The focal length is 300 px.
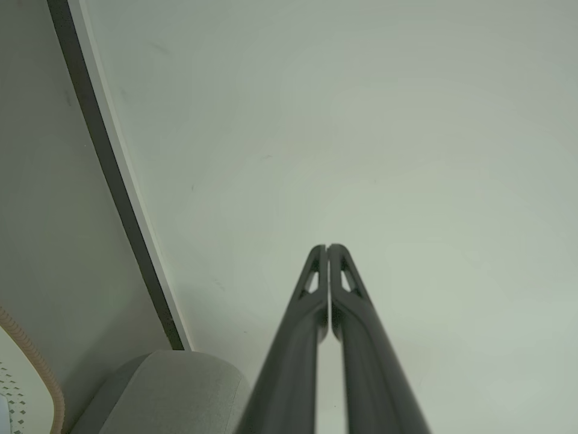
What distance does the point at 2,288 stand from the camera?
1.617ft

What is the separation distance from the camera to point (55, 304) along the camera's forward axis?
1.922 feet

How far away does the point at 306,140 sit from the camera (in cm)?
61.5

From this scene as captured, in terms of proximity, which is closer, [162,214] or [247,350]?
[162,214]

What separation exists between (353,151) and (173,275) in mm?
579

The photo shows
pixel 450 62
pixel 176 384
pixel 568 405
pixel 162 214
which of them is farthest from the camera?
pixel 568 405

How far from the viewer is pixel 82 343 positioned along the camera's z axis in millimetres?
643

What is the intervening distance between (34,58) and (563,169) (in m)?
1.041

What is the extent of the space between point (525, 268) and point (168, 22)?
953 mm

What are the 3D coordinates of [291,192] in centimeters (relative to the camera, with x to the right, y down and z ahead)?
(0.6, -5.5, 67.2)

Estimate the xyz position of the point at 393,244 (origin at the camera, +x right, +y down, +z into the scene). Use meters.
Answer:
(0.256, 0.067, 0.696)

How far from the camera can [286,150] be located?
2.067ft

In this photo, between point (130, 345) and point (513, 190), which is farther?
point (130, 345)

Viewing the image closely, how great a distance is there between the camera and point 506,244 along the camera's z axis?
0.650 meters

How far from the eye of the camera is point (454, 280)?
28.25 inches

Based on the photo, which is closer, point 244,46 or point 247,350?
point 244,46

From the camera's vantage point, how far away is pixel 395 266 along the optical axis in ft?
2.368

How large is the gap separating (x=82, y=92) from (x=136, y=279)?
456 mm

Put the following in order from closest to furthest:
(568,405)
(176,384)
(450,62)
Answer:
(450,62)
(176,384)
(568,405)

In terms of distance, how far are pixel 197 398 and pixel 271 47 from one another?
70.0 cm

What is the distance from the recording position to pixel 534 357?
2.630ft

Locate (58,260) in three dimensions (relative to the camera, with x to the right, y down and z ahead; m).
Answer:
(-0.443, 0.084, 0.598)

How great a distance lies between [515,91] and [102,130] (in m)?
0.835
